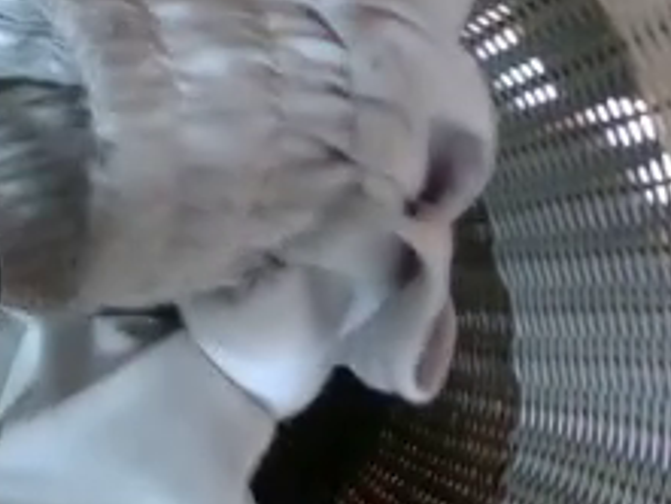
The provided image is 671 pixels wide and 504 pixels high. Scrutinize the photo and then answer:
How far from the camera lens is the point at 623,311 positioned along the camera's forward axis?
1.774 ft

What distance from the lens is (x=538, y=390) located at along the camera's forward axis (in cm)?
63.3

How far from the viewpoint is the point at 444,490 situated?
68.3 centimetres

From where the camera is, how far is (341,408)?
731 mm

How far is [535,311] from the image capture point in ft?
2.042

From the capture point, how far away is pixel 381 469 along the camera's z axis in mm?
720
